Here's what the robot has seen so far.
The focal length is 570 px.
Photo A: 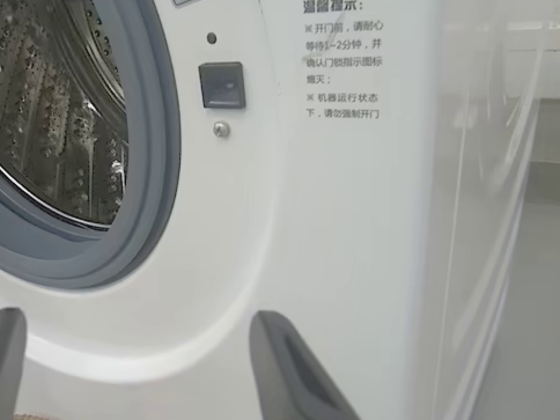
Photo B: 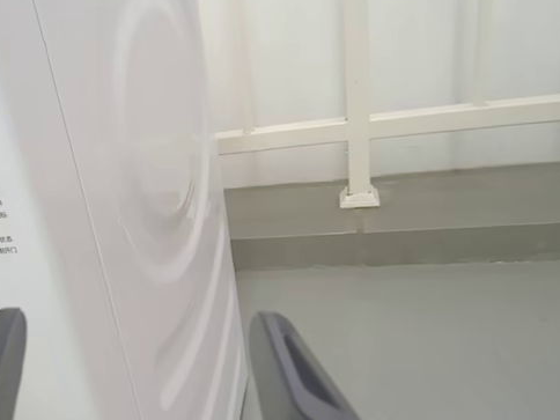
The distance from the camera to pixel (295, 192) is 135 cm.
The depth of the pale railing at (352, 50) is 113 cm.
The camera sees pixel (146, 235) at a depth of 42 cm.
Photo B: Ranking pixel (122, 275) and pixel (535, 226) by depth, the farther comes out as pixel (535, 226).
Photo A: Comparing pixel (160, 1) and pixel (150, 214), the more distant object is pixel (150, 214).
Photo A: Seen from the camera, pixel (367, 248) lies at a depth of 27 cm.
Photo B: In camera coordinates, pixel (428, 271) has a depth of 111 cm.
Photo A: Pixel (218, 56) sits 28 cm from the camera.
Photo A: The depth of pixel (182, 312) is 38 cm.
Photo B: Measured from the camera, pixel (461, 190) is 126 cm away.
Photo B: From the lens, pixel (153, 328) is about 42 cm away.
